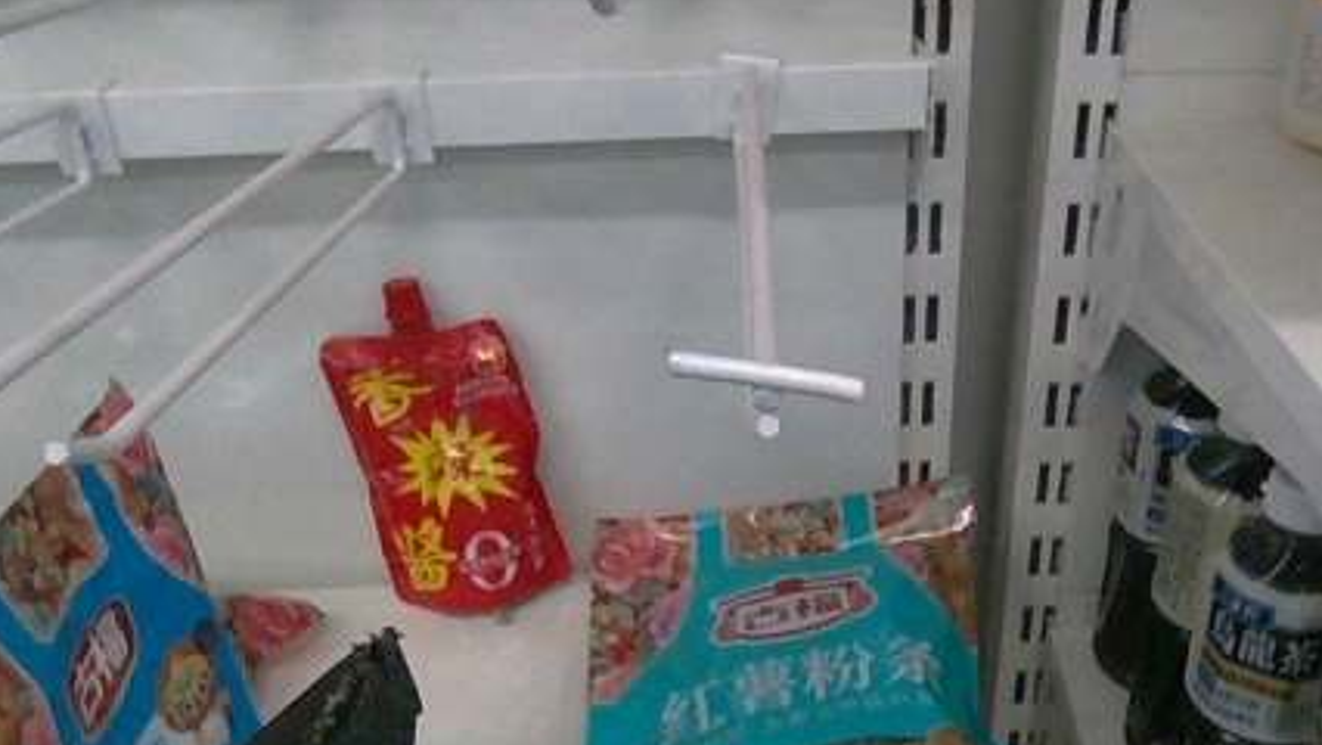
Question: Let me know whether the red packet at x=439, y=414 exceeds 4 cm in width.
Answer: yes

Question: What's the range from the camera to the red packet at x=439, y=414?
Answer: about 606 mm

